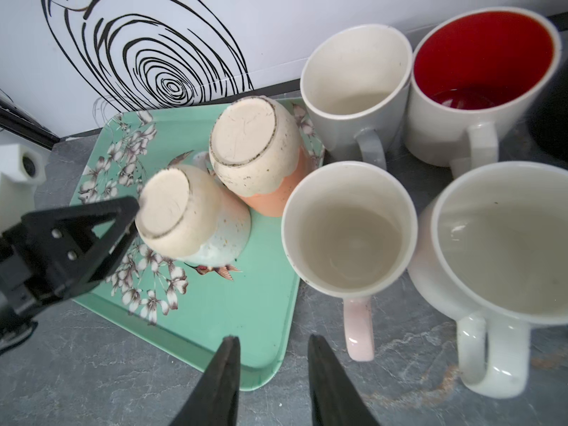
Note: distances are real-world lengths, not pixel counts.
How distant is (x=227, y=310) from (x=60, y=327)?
305mm

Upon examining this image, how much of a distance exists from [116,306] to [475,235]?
0.427 meters

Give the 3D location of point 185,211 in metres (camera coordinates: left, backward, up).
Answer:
(0.086, -0.202, 0.002)

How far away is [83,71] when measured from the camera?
1.330 ft

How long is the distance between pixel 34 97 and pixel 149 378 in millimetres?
591

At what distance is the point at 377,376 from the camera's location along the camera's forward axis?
205mm

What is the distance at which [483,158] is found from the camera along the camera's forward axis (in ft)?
0.553

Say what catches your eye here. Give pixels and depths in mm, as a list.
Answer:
- green tray (235, 314): 261 mm

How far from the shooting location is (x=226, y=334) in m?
0.257

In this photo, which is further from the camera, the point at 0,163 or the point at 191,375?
the point at 191,375

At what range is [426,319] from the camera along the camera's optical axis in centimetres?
20.6

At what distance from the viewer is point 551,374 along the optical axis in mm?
174

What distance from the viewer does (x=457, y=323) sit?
0.188 m

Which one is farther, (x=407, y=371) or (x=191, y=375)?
(x=191, y=375)

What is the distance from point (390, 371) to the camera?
203 millimetres

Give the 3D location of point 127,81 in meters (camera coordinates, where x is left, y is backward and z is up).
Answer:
(0.281, -0.412, 0.219)

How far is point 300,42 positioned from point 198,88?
192mm

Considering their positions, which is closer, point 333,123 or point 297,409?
point 333,123
